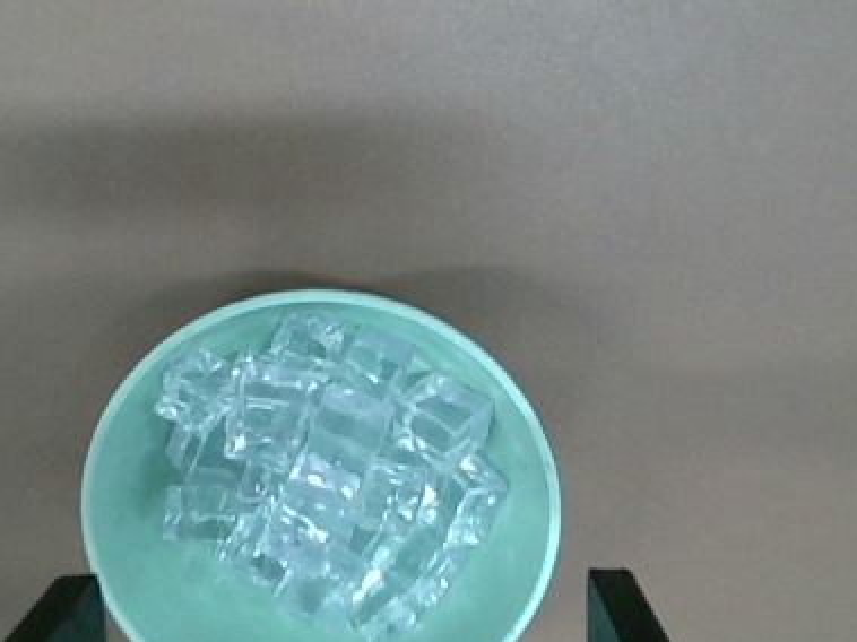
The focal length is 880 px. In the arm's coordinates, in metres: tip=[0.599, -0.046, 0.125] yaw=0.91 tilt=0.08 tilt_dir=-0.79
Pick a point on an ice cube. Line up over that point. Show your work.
Ice cube: at (376, 360)
Where the gripper would land: (368, 402)
Error right in the image ≈ 0.003 m
Error up in the image ≈ 0.015 m
Image right, in the arm's axes = (cos(yaw), sin(yaw)) = (cos(0.91), sin(0.91)) = (0.614, 0.790)
Image up, in the arm's axes = (-sin(yaw), cos(yaw)) = (-0.790, 0.614)
Move = error right × image right + error up × image up = 0.003 × (0.614, 0.790) + 0.015 × (-0.790, 0.614) = (-0.010, 0.012) m
Goal = tip + move = (0.599, -0.046) + (-0.010, 0.012) = (0.589, -0.034) m
Distance to move = √((-0.010)² + 0.012²) = 0.016 m
Already lined up (within 0.02 m)? 0.016 < 0.02, so yes
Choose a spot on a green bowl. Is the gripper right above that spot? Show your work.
Green bowl: at (213, 631)
Where the gripper would land: (368, 402)
Error right in the image ≈ -0.051 m
Error up in the image ≈ -0.074 m
Image right, in the arm's axes = (cos(yaw), sin(yaw)) = (cos(0.91), sin(0.91)) = (0.614, 0.790)
Image up, in the arm's axes = (-sin(yaw), cos(yaw)) = (-0.790, 0.614)
Move = error right × image right + error up × image up = -0.051 × (0.614, 0.790) + (-0.074) × (-0.790, 0.614) = (0.027, -0.086) m
Goal = tip + move = (0.599, -0.046) + (0.027, -0.086) = (0.626, -0.132) m
Distance to move = √(0.027² + (-0.086)²) = 0.090 m
Lined up (within 0.02 m)? 0.090 ≥ 0.02, so no
